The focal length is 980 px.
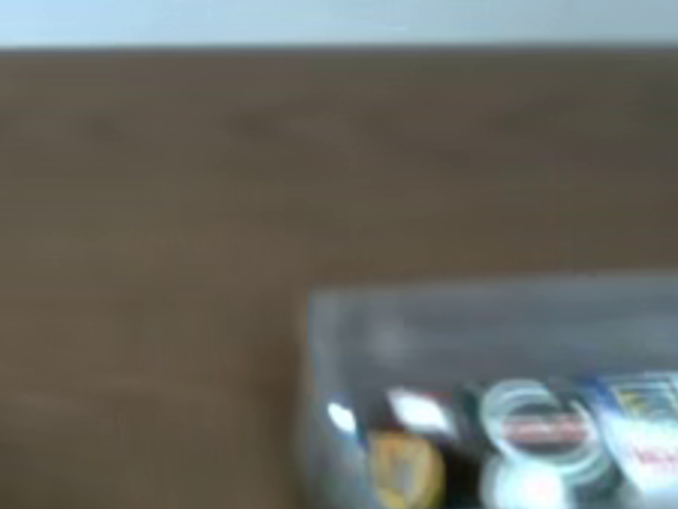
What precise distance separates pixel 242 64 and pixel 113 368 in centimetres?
33.4

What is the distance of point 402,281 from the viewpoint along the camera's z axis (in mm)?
644

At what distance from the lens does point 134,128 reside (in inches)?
28.02

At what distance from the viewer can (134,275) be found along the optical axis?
0.601 m

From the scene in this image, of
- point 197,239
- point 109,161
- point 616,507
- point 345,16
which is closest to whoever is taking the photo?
point 616,507

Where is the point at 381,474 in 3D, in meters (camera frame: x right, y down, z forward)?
(0.017, 0.101, 0.457)

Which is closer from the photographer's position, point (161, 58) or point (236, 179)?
point (236, 179)

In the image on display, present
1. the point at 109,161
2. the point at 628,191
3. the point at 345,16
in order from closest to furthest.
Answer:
the point at 109,161 < the point at 628,191 < the point at 345,16

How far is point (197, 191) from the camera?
2.207 ft

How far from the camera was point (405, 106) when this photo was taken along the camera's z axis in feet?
2.586

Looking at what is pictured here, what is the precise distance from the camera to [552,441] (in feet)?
1.584

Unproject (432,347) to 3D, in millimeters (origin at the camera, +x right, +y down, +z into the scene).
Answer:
(44, 48, 517)

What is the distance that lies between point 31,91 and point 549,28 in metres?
0.430

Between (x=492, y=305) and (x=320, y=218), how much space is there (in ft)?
0.636

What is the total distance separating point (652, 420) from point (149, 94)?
423 millimetres

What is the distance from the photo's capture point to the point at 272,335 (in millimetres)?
587

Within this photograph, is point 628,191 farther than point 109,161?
Yes

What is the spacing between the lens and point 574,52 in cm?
88.8

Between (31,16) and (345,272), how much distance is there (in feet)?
1.073

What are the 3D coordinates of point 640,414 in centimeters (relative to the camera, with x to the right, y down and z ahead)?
(15.2, 8.4, 54.9)

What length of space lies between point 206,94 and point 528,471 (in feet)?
1.345

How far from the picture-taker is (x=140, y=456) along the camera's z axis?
50.6 cm

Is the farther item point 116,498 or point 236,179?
point 236,179
